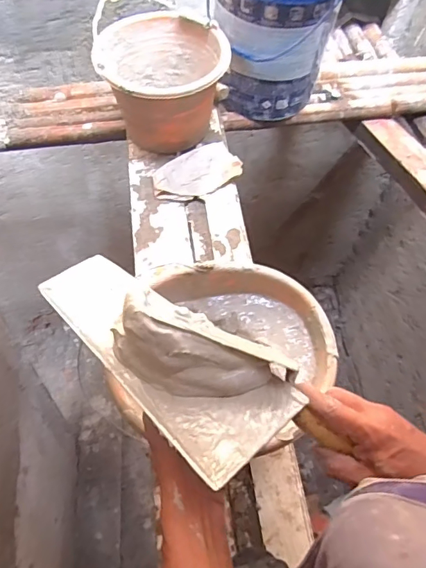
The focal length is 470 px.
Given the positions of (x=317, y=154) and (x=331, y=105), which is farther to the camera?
(x=317, y=154)

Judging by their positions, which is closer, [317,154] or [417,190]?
[417,190]

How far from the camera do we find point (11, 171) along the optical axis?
167.1cm

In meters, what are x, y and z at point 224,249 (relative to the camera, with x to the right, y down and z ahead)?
(0.021, -0.065, 0.874)

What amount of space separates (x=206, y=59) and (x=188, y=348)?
777 mm

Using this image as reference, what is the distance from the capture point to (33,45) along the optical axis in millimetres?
1297

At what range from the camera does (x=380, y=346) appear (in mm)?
2187

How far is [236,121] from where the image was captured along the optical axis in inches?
44.33

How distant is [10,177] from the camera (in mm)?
1699

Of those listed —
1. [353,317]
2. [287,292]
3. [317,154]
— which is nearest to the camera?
[287,292]

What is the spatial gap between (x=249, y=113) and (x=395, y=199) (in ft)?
3.145

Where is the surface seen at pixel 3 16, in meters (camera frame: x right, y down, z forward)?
(-0.566, -0.724, 1.221)

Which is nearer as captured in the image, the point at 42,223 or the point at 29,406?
the point at 29,406

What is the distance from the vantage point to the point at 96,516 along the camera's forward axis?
198.7 centimetres

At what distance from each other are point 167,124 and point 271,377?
678 mm

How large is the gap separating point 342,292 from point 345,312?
4.19 inches

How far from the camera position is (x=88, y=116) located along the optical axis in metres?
1.101

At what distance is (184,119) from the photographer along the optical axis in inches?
37.54

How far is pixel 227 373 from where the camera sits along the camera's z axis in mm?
395

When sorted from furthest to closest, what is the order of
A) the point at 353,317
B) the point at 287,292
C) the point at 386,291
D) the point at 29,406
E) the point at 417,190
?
1. the point at 353,317
2. the point at 386,291
3. the point at 29,406
4. the point at 417,190
5. the point at 287,292

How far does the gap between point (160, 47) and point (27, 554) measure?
1338 millimetres

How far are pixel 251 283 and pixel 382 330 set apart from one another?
5.380 feet

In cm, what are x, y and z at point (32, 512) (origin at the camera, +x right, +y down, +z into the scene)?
(-51.5, 65.0, 135.3)
